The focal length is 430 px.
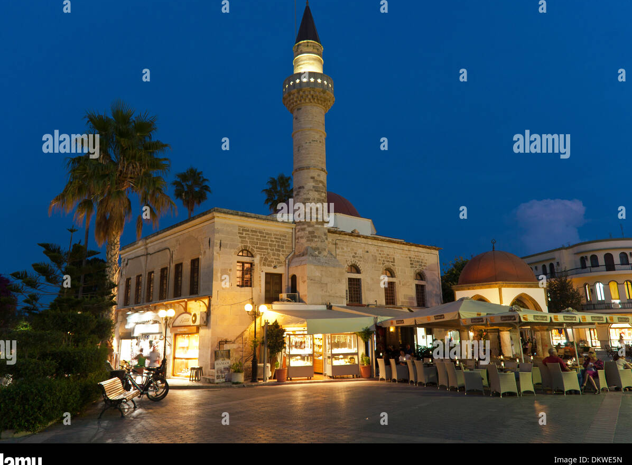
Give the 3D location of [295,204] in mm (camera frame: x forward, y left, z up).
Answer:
(21297, 1017, 1400)

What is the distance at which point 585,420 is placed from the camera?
307 inches

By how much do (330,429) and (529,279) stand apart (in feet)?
72.6

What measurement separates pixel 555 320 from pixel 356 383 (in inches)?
277

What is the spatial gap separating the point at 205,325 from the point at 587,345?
26.5 m

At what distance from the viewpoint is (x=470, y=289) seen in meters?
26.2

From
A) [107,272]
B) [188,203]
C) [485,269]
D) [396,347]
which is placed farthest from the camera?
[188,203]

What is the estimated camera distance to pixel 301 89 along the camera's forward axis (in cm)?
2166

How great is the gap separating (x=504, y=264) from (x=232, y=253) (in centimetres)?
1665

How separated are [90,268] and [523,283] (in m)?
22.7

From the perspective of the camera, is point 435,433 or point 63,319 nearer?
point 435,433

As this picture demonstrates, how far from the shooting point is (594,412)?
341 inches

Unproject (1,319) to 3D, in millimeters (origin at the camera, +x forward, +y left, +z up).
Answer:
(20893, 15582, -4308)

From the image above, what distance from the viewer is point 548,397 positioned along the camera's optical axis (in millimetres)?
11251

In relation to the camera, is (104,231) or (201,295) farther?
(201,295)

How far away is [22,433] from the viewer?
22.9 ft

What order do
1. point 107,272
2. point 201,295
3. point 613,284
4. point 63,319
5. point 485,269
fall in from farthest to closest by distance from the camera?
point 613,284 → point 485,269 → point 201,295 → point 107,272 → point 63,319

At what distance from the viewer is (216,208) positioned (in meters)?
18.1

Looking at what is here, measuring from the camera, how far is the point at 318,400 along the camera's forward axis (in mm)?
11148

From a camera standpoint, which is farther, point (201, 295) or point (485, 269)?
point (485, 269)

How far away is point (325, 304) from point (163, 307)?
7.48 metres

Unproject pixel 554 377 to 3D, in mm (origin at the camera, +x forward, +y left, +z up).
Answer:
(11908, -6533, -3977)
